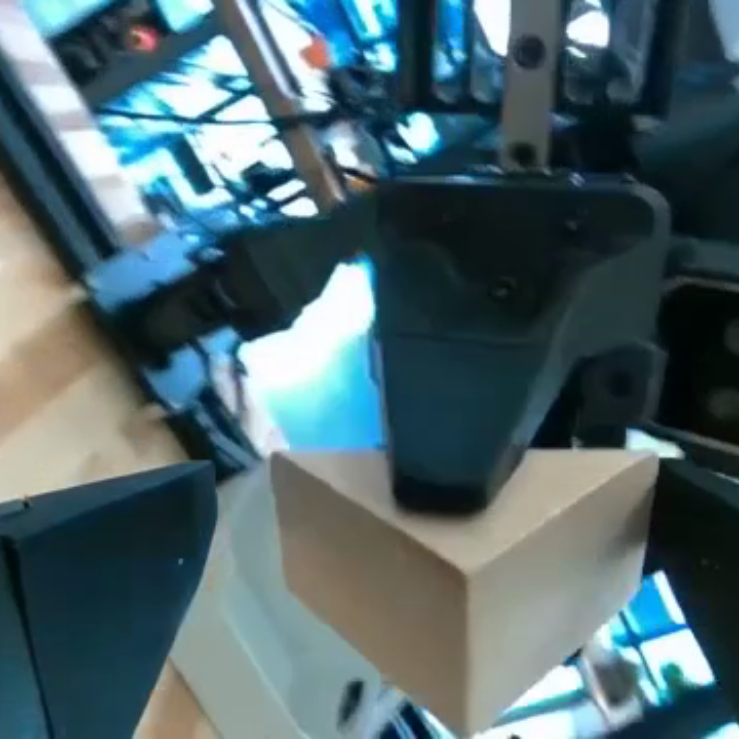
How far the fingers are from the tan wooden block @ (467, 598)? 0.029 m
